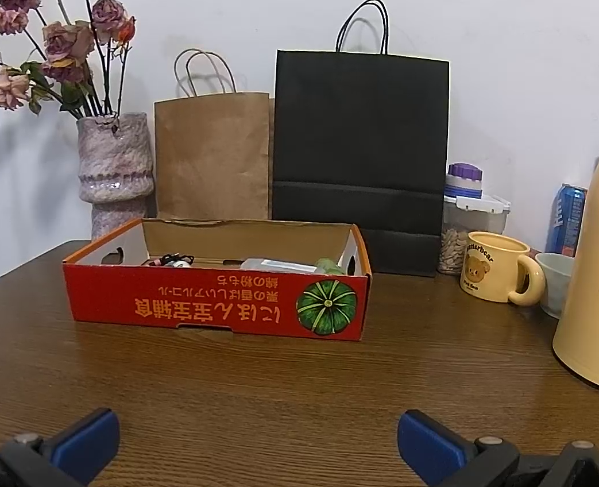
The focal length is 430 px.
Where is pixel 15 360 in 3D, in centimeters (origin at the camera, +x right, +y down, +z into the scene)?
(-28.4, 10.8, 34.7)

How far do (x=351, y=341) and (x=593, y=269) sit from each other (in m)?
0.267

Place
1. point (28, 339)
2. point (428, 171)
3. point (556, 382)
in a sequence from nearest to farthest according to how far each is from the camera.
1. point (556, 382)
2. point (28, 339)
3. point (428, 171)

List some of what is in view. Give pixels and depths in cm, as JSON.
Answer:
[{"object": "yellow bear mug", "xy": [495, 277], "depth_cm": 54.2}]

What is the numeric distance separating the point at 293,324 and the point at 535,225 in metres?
0.553

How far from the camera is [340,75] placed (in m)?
0.592

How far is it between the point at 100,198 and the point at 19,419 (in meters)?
0.454

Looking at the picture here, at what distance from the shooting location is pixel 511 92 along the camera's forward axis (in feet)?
2.171

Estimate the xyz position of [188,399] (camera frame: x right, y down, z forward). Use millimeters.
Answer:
(-88, 123, 315)

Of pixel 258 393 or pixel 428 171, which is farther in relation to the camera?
pixel 428 171

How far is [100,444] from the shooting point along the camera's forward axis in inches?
4.00

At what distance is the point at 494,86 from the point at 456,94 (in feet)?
0.244

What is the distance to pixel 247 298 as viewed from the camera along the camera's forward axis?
417 millimetres

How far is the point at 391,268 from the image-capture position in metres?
0.644

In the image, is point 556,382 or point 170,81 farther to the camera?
point 170,81

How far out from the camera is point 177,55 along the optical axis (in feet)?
2.317

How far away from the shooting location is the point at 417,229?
2.050 feet

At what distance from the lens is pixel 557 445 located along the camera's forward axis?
0.267 metres
